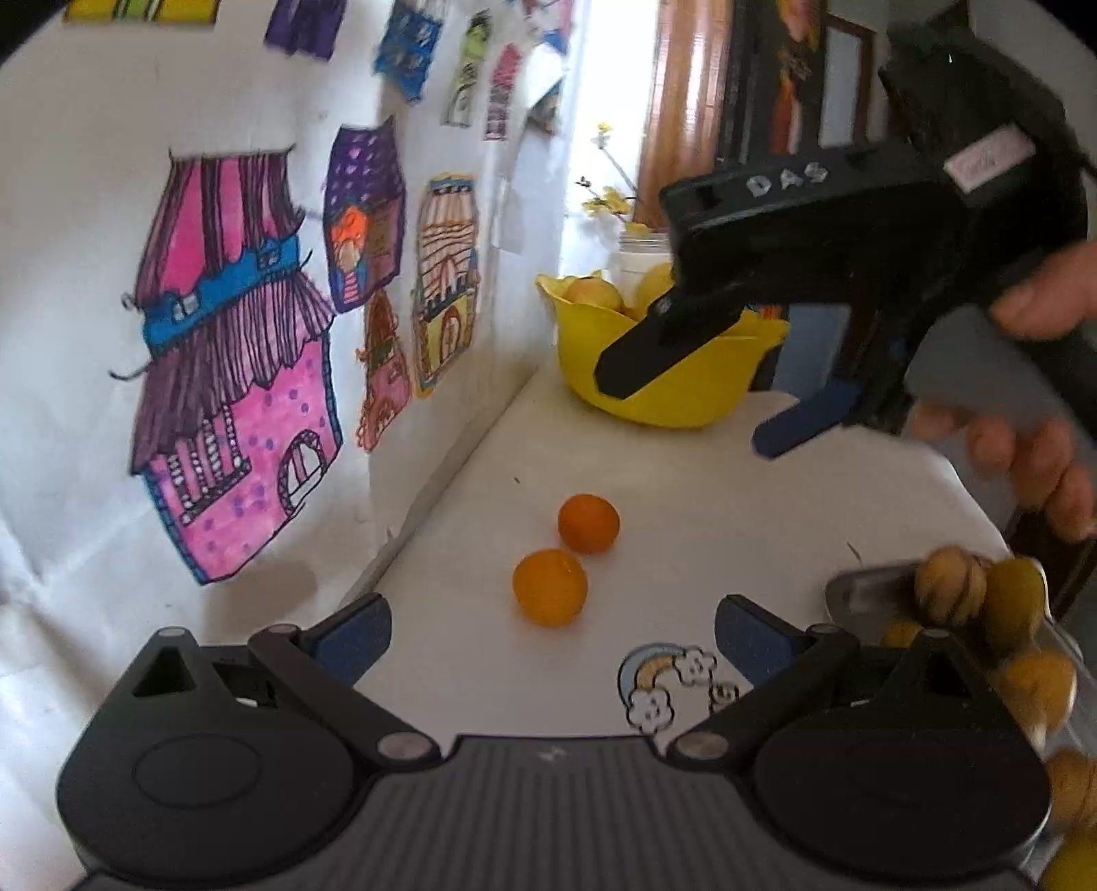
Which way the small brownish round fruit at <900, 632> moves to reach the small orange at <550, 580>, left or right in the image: left.
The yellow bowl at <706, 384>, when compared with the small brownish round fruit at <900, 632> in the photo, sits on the left.
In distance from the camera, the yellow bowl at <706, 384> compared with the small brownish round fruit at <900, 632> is farther.
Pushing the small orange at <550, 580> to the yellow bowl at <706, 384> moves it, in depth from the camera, farther
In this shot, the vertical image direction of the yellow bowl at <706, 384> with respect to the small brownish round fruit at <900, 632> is up.
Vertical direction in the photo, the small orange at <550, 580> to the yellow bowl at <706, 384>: up.
